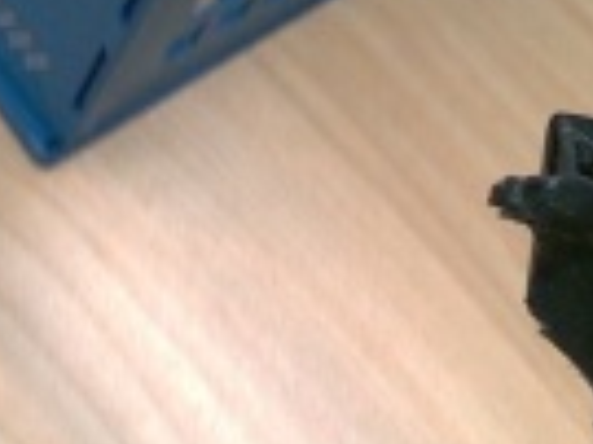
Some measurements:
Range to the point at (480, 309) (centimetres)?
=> about 26 cm
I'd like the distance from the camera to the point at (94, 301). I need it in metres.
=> about 0.22 m
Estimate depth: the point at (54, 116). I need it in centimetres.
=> about 21 cm
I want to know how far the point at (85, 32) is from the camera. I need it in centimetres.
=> about 19 cm
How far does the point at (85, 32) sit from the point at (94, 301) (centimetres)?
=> about 6 cm
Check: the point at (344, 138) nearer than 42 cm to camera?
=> yes
